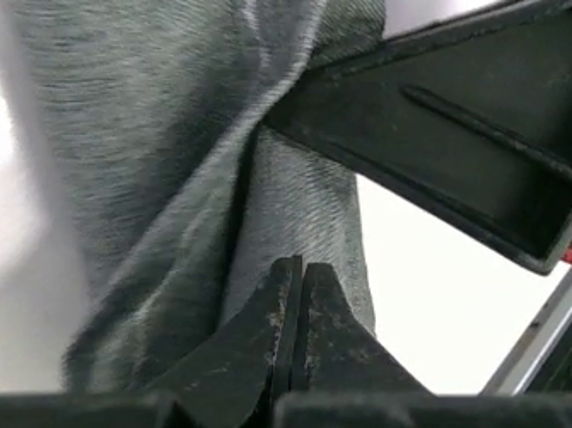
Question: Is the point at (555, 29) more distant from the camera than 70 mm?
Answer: yes

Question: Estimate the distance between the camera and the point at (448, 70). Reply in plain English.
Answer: 158 mm or so.

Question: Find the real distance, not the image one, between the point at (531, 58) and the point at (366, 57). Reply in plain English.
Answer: Around 39 mm, point to point.

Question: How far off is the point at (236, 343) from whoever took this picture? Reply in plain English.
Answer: Approximately 95 mm.

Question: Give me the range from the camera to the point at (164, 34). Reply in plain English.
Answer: About 151 mm from the camera.

